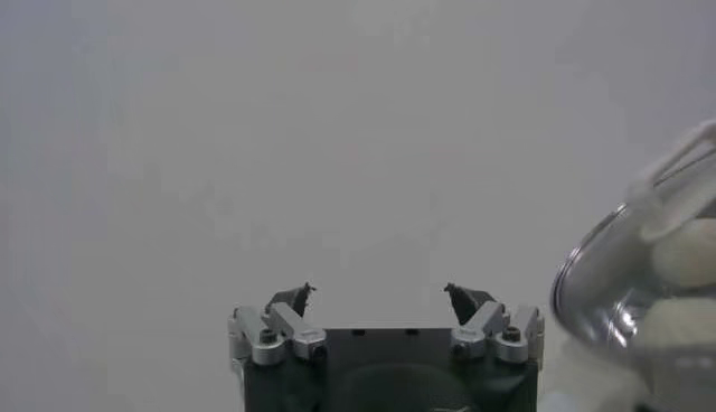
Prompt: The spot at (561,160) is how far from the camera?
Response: Depth: 57.2cm.

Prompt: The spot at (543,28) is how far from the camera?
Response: Depth: 56.4cm.

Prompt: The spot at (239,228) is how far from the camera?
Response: Depth: 59.2cm.

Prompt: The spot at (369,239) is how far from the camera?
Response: Depth: 59.0cm.

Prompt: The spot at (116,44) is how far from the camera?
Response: Depth: 57.5cm.

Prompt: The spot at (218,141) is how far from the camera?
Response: Depth: 58.5cm.

